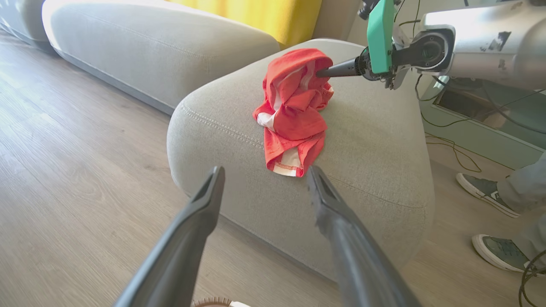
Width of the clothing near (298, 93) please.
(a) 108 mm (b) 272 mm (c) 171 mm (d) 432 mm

a

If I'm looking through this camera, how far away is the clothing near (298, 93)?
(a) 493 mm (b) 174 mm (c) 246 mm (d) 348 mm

d

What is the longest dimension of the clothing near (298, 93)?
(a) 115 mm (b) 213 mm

b

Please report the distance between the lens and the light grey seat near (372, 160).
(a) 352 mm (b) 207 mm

a

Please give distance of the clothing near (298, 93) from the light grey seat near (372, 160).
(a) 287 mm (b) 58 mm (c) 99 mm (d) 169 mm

d

